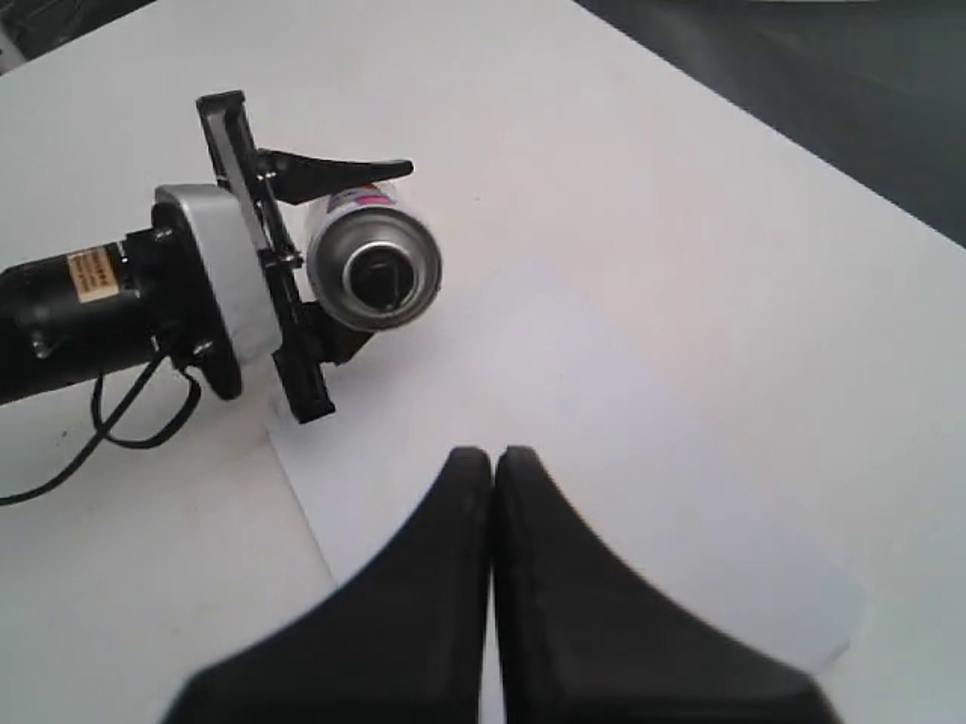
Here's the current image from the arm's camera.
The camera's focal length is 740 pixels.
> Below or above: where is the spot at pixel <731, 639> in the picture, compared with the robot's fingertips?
below
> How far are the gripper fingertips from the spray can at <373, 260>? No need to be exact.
about 223 millimetres
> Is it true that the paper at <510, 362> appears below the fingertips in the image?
no
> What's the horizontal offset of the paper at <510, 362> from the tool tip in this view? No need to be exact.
21 millimetres to the right
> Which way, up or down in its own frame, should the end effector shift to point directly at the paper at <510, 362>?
down
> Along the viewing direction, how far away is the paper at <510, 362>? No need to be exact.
about 485 millimetres
